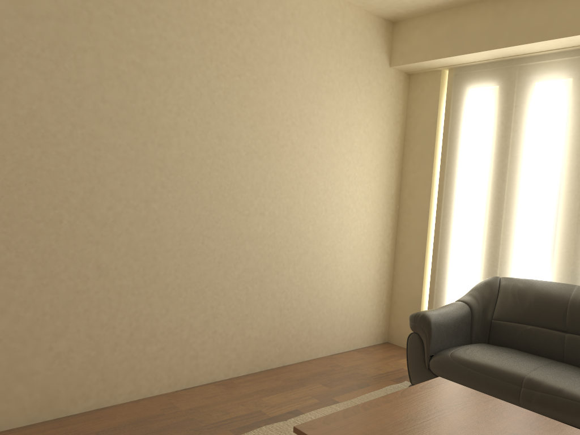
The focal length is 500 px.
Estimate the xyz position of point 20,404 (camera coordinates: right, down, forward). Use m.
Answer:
(-1.50, 1.04, 2.79)

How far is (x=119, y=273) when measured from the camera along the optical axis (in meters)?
3.10

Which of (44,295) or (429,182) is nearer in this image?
(44,295)

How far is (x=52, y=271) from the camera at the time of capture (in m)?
2.84

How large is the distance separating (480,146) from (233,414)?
2881mm

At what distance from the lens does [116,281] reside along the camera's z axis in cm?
309

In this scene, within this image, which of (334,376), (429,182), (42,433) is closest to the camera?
(42,433)

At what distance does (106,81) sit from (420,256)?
10.1 ft

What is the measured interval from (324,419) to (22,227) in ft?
6.18

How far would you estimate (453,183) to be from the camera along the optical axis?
14.4 ft

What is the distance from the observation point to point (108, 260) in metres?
3.05

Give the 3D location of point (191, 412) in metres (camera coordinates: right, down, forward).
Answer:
(-0.61, 1.21, 3.13)

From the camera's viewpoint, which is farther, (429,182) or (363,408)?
(429,182)

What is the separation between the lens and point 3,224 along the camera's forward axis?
8.73ft

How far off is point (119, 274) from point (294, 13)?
7.55 ft

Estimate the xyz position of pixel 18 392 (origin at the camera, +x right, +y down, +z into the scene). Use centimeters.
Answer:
(-150, 97, 278)

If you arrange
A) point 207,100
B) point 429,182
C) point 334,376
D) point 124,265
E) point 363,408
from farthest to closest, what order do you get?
point 429,182
point 334,376
point 207,100
point 124,265
point 363,408

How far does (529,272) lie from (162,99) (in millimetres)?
2995

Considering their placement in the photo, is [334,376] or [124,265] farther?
[334,376]

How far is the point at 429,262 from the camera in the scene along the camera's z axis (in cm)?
467

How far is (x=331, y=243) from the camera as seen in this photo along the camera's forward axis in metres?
4.30

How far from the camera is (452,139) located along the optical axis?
14.5ft

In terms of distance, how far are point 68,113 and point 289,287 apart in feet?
6.80
